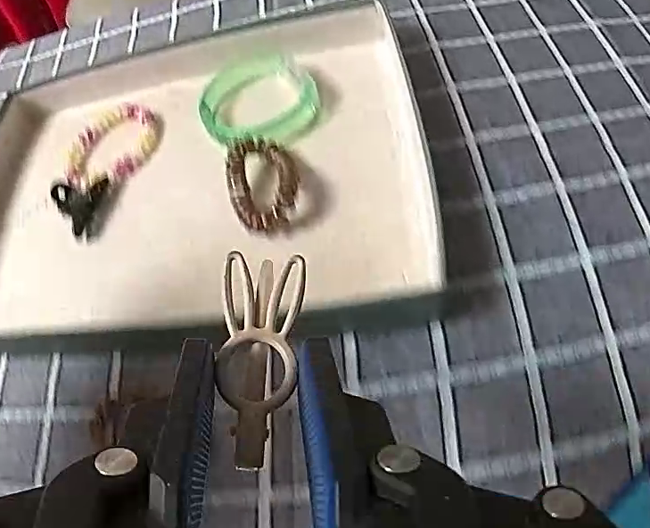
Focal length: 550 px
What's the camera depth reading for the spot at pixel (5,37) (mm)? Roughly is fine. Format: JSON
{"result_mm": 791}
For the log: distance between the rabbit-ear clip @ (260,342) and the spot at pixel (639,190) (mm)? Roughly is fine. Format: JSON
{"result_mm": 229}
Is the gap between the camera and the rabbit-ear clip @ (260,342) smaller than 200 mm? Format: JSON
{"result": true}
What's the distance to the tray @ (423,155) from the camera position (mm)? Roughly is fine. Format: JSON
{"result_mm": 254}
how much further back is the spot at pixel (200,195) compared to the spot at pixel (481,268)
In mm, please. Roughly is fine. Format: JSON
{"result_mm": 52}
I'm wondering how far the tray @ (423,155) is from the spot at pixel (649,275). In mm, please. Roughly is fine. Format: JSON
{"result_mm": 126}
